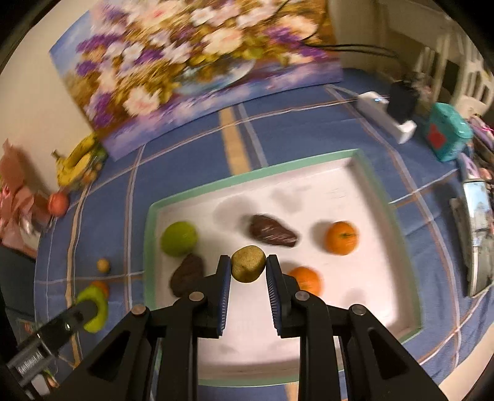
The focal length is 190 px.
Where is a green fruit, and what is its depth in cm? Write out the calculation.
Pixel: (179, 238)
Edge pixels: (179, 221), (179, 256)
Size in the image = 256 − 221 = 35 px
Actual size ≈ 4.1 cm
Distance from the camera = focal length × actual size ÷ size in the image = 190 × 4.1 ÷ 35 = 22.3 cm
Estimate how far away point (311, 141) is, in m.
0.257
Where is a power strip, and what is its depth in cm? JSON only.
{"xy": [371, 103], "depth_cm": 23.9}
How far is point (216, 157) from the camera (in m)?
0.282
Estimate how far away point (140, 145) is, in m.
0.375
